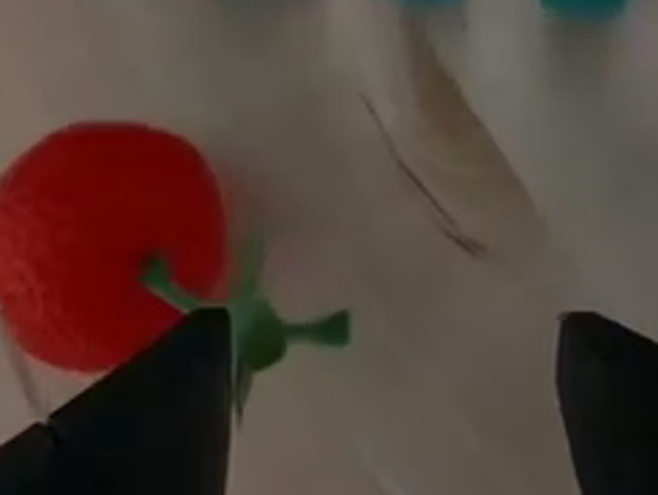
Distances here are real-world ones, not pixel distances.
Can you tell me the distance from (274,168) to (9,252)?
0.155ft

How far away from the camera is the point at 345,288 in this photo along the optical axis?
14.8 cm

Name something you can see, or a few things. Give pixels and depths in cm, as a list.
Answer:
- red toy strawberry (99, 244): 13.1 cm

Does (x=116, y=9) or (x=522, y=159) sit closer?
(x=522, y=159)

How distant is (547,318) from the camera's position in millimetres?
140

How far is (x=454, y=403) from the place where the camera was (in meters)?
0.141

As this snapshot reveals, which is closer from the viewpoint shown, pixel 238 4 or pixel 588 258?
pixel 588 258

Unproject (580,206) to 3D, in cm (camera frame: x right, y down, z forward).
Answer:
(4.0, -0.7, 14.1)

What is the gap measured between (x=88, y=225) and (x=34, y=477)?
70 millimetres

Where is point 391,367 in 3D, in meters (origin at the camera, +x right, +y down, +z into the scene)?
(0.010, 0.019, 0.144)

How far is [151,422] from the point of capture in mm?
76

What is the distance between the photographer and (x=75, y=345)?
0.440 feet

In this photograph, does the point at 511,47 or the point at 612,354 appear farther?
the point at 511,47

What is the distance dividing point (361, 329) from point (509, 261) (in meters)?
0.026

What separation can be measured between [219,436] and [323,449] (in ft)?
0.161

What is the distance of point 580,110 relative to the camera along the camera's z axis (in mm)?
144

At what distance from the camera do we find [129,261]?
0.436 feet

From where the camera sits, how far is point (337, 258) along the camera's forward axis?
150mm
